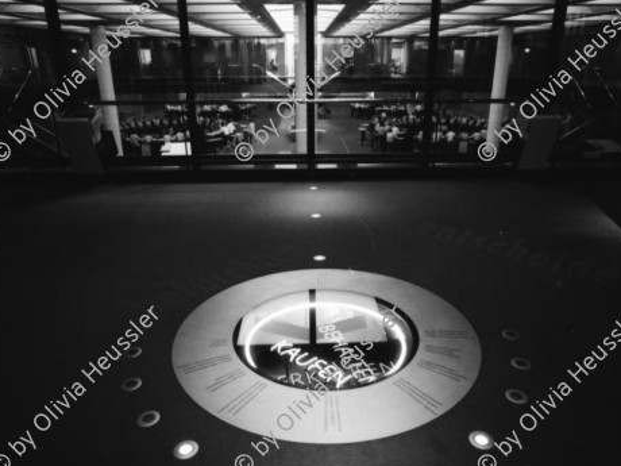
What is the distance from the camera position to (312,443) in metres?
2.10

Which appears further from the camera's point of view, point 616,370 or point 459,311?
point 459,311

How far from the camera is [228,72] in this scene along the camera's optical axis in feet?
71.2

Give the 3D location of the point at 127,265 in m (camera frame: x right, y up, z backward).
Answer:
(-1.58, -0.28, -3.96)

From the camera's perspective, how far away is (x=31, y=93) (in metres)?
18.6

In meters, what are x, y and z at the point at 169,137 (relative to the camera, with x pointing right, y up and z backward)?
(-3.48, 2.37, -11.34)

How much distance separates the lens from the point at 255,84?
22320mm

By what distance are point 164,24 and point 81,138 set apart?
779 centimetres

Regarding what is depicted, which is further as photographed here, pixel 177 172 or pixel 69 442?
pixel 177 172

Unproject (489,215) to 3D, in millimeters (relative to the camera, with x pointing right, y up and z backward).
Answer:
(2014, 197, -5073)

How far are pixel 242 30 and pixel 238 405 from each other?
15234 mm

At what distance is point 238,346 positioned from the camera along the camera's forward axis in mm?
2819

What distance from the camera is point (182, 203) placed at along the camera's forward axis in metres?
5.56

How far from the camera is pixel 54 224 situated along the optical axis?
193 inches

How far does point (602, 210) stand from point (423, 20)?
8446mm

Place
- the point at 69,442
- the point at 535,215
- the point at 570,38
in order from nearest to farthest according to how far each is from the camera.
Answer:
the point at 69,442
the point at 535,215
the point at 570,38

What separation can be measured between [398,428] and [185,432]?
1.02 m

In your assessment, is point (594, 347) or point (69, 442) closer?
point (69, 442)

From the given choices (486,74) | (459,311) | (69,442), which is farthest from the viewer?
(486,74)

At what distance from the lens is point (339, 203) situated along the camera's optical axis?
5.51 meters

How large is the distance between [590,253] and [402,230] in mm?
1716

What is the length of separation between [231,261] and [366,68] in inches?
849

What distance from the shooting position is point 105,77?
10930mm
